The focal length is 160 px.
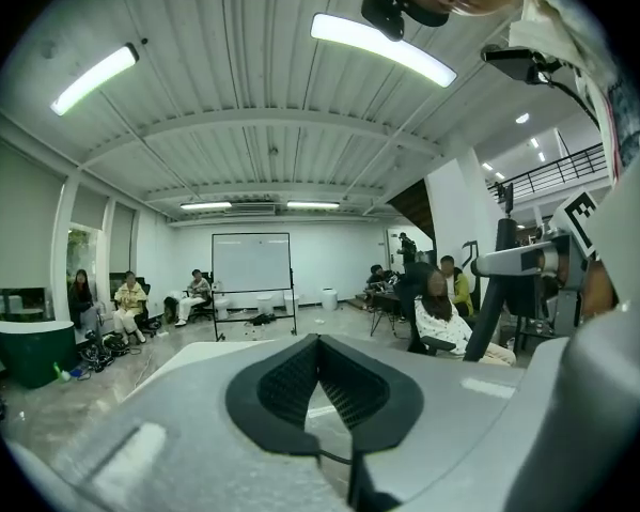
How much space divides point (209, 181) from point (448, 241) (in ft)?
14.699

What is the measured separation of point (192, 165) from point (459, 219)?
4429 millimetres

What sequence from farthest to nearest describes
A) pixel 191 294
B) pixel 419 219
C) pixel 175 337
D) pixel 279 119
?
pixel 419 219 > pixel 191 294 > pixel 175 337 > pixel 279 119

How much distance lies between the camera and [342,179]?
3.028 metres

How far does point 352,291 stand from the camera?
15.316ft

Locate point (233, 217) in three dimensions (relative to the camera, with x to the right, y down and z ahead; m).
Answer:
(-2.206, -0.991, 3.768)

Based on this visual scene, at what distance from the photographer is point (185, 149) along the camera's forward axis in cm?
162.5

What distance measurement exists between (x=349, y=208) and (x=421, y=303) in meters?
3.840

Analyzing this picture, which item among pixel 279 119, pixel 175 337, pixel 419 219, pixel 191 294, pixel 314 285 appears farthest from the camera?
pixel 314 285

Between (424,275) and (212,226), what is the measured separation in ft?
15.721

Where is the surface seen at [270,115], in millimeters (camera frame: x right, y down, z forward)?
(-501, -1459, 1326)

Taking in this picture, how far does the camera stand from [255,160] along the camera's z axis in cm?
225.3

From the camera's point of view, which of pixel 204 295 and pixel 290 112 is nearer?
pixel 290 112

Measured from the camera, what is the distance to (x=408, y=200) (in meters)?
3.388

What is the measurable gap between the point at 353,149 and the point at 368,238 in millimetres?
3106

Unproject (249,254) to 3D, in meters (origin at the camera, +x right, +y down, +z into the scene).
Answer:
(-1.043, -0.017, 2.269)

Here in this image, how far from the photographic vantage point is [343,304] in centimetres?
445.0

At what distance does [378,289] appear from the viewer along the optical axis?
7.082 feet

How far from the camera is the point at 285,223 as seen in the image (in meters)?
4.368

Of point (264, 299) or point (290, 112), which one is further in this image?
point (264, 299)

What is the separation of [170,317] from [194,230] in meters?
2.387

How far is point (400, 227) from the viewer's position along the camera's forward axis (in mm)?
5023
